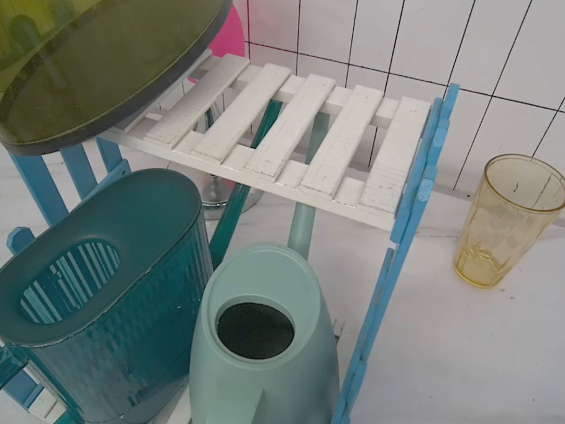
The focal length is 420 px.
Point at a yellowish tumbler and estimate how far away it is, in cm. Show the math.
Location: (524, 183)
Edges: (474, 195), (533, 243)
Apparent span = sqrt((533 - 474)^2 + (243 - 195)^2) = 76 px
Physical span: about 7.7 cm
Distance = focal length * physical span / apparent span = 420 * 7.7 / 76 = 42.6 cm
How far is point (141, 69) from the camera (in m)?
0.198
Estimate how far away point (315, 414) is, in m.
0.304
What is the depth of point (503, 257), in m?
0.475
